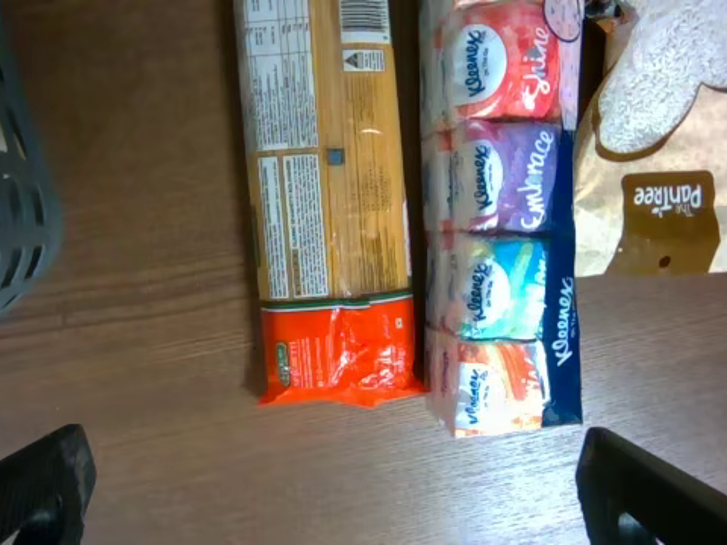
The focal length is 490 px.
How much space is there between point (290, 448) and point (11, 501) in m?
0.244

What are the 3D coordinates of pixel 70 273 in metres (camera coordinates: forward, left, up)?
(0.272, 0.168, 0.000)

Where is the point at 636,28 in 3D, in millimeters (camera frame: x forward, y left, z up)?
(281, -153, 137)

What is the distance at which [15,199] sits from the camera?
7.77 inches

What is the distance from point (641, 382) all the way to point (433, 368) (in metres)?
0.154

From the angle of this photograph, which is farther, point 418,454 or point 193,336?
point 418,454

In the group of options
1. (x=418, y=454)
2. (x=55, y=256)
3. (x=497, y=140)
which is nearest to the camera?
(x=497, y=140)

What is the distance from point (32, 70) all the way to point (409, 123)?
8.41 inches

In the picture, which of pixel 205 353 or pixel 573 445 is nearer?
pixel 205 353

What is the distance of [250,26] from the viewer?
0.247 meters

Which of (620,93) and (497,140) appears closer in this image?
(497,140)

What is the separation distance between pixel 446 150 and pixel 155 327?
19.3cm

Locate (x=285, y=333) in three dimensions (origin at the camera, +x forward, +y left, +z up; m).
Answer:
(0.262, 0.042, -0.033)

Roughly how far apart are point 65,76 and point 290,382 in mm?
210

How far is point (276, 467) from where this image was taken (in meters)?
0.301

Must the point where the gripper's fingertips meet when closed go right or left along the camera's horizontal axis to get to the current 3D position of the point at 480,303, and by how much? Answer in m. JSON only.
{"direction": "right", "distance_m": 0.063}

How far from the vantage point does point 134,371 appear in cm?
28.2

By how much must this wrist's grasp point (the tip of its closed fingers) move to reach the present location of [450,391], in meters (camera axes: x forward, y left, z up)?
(0.167, -0.051, -0.028)

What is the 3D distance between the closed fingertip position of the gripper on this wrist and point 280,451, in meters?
0.224

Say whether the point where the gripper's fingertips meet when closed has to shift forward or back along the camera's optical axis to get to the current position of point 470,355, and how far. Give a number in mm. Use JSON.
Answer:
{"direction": "forward", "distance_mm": 155}

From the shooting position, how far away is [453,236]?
0.854ft

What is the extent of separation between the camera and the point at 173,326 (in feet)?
0.930

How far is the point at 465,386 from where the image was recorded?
0.251m

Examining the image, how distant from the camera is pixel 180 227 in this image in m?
0.279

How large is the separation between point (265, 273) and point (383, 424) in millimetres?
124

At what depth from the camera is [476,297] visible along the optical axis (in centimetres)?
24.5

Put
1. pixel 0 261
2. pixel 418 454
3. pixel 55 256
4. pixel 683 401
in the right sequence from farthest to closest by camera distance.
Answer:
pixel 683 401, pixel 418 454, pixel 55 256, pixel 0 261
